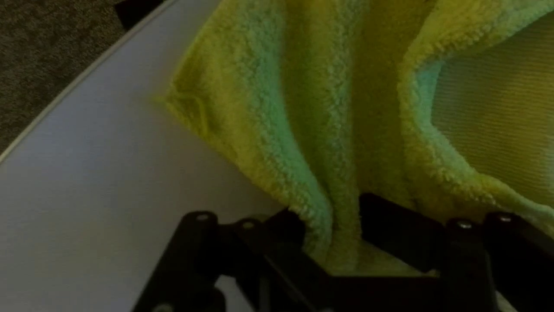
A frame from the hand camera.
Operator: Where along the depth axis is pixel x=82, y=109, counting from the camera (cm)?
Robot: Pixel x=82, y=109 sits about 13.8 cm away.
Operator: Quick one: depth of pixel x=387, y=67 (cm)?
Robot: The depth is 13.4 cm.
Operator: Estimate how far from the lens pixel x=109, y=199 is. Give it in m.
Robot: That's 0.152 m.
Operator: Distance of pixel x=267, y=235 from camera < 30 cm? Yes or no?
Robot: yes
